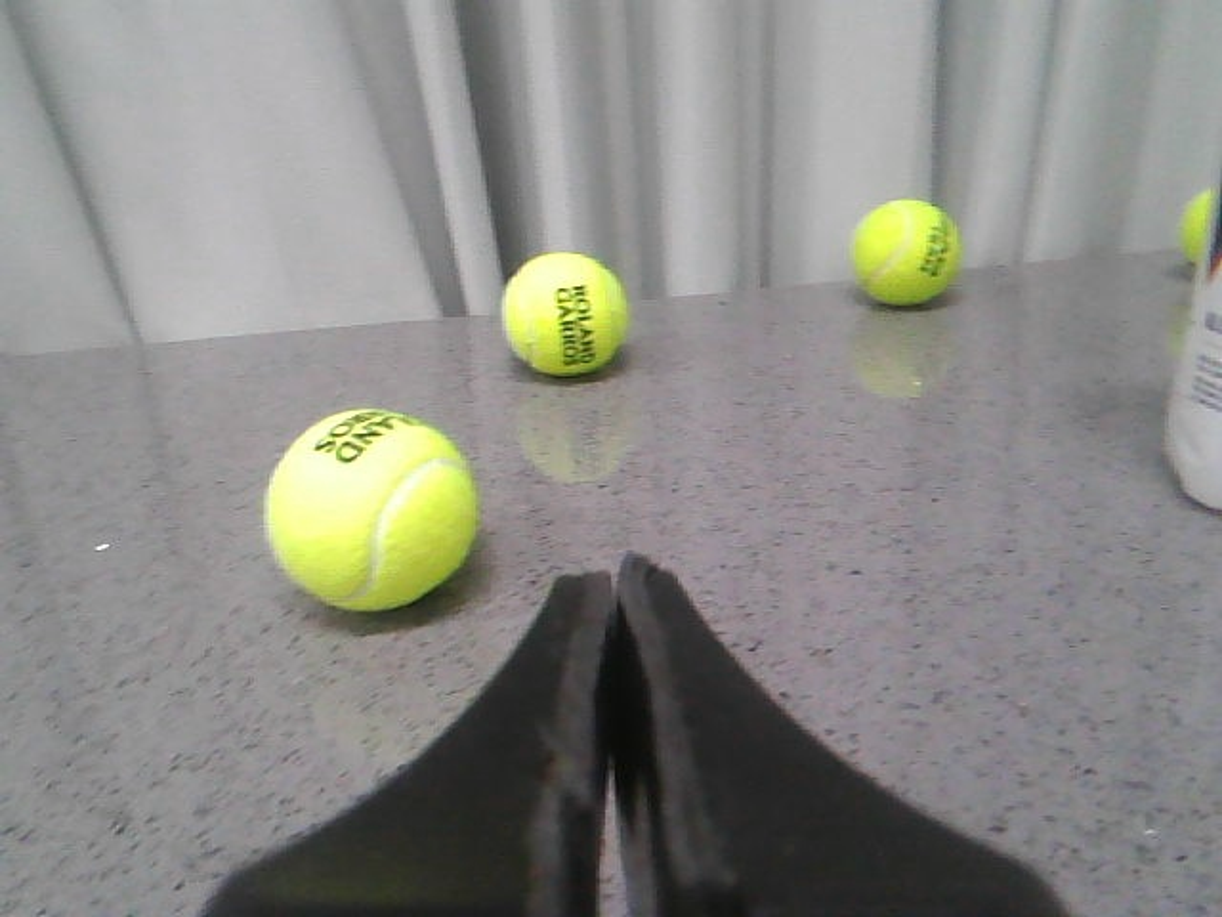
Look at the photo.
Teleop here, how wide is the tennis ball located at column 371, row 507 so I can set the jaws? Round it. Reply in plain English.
About 7 centimetres.

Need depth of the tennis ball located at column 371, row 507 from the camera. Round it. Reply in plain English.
29 centimetres.

